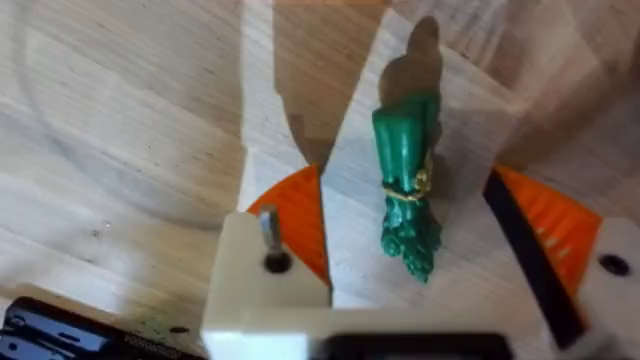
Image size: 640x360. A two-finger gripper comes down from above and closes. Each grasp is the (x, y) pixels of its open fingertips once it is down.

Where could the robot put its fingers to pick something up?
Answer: [[361, 195], [448, 187]]

